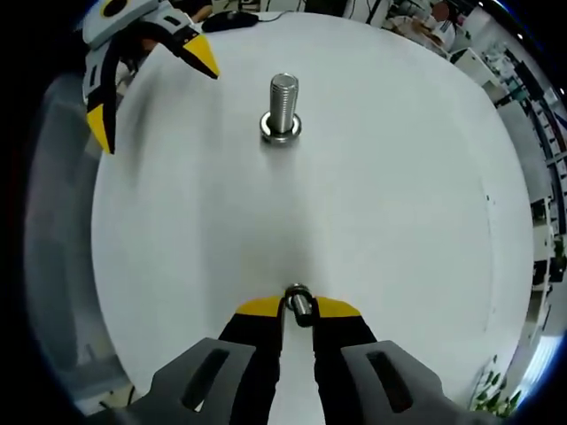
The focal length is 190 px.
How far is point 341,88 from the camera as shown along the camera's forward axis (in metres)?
0.18

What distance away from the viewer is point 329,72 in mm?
186

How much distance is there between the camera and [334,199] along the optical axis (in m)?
0.15

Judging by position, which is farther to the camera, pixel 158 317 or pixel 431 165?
pixel 431 165

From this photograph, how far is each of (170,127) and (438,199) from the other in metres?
0.31

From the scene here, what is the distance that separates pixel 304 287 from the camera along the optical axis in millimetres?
137

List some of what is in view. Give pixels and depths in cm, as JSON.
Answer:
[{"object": "small bolt", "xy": [298, 300], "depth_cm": 11.9}]

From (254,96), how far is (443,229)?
0.26 metres

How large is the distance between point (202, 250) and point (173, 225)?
3.6cm

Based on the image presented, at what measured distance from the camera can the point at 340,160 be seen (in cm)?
16.3

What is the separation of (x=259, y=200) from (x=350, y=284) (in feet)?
0.34

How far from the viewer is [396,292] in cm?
14.6

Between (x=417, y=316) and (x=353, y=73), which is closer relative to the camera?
(x=417, y=316)

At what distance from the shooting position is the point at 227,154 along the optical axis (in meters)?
0.15

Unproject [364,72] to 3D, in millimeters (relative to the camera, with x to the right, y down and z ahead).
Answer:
(106, -206, 194)

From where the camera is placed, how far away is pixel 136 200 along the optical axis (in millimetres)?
140

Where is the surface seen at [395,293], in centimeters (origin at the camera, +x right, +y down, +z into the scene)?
(9.8, 7.3, 14.6)

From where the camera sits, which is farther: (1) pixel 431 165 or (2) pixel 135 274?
(1) pixel 431 165
